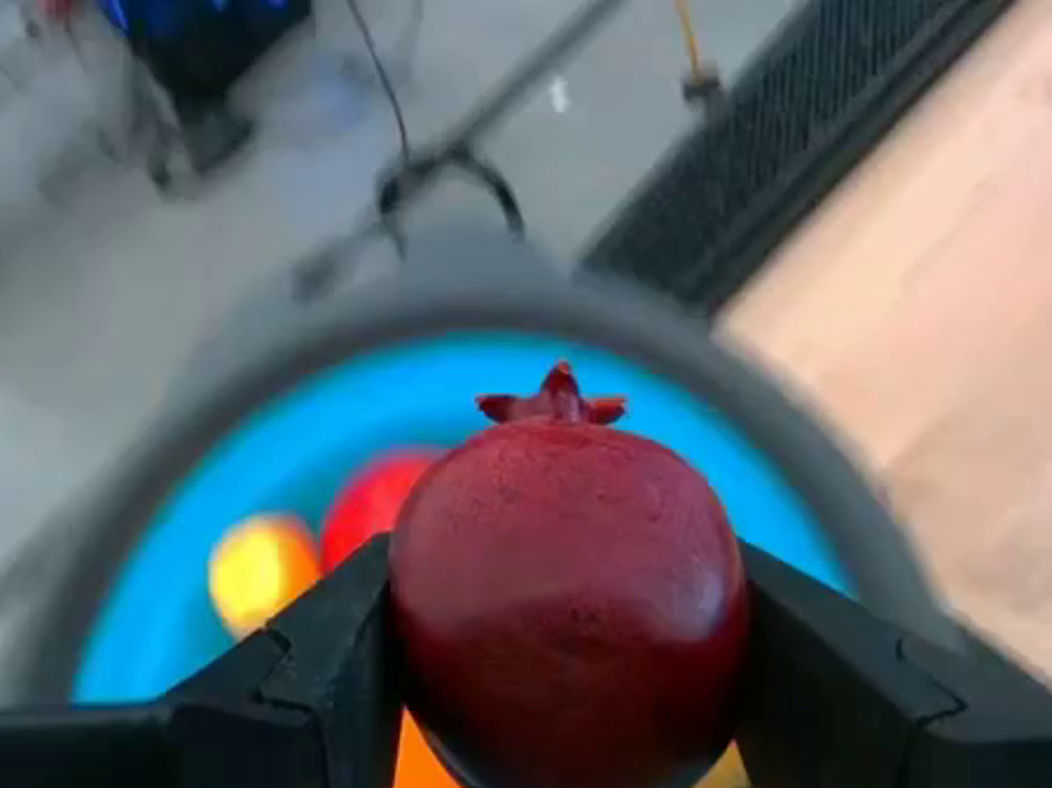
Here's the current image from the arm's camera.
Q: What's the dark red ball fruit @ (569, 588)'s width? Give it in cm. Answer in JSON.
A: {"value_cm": 4.5}
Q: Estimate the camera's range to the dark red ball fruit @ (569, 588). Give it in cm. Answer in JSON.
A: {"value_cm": 7.9}
